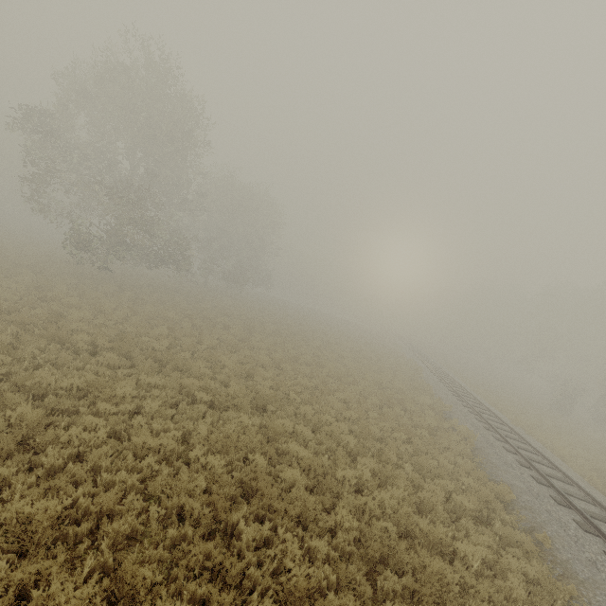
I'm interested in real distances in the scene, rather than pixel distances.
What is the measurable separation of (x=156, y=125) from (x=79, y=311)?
16909 millimetres

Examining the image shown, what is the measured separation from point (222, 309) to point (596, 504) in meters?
26.2

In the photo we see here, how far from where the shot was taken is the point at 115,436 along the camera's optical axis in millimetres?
7473

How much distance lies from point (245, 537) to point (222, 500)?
765 millimetres

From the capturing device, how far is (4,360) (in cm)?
836

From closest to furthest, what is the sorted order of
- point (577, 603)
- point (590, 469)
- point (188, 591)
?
point (188, 591)
point (577, 603)
point (590, 469)

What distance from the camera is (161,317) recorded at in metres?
19.0

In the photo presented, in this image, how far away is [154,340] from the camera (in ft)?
46.3

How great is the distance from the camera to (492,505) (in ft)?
29.6

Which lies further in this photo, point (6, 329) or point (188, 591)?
point (6, 329)

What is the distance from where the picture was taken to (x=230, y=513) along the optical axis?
20.9ft

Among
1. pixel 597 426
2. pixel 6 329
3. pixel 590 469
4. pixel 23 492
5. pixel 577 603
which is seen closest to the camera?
pixel 23 492

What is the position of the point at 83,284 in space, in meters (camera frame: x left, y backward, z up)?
(14.50, -20.05, 1.22)

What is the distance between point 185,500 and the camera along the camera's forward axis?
5633 millimetres

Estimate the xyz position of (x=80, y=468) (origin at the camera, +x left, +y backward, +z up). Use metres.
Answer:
(4.32, -5.89, -3.21)

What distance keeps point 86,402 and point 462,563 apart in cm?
989

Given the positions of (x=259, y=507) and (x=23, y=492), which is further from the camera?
(x=259, y=507)

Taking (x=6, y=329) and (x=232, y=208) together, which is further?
(x=232, y=208)

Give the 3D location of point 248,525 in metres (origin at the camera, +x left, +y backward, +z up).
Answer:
(1.06, -5.93, -4.36)
